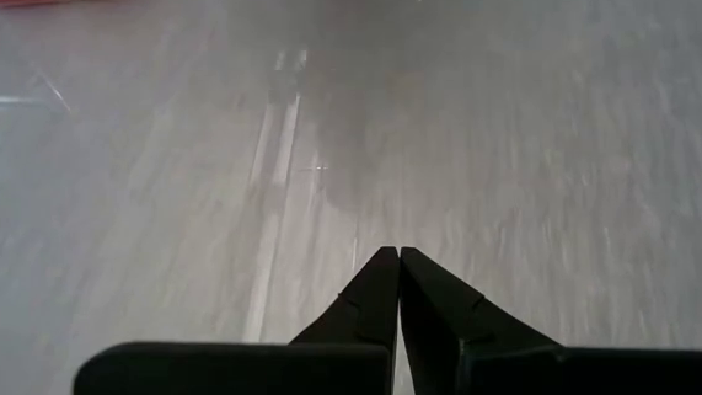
which one is more distant the point at <555, 108> or the point at <588, 297>
Answer: the point at <555, 108>
which one is more distant the point at <620, 27> or the point at <231, 239>
Answer: the point at <620, 27>
which one is more distant the point at <7, 159> or the point at <526, 227>
Answer: the point at <7, 159>
Give the depth of the point at <363, 272> relative to the camera. (Unit: centimetres) Round it.
Answer: 9 centimetres
Judging from the image, how far is the point at <363, 272> from the point at <555, 108>, in centimetres? Round it.
Answer: 25 centimetres
Could you tell me how far apart the point at <526, 227> and the point at <588, 297> really are, in centimetres? Round it.
Answer: 5 centimetres
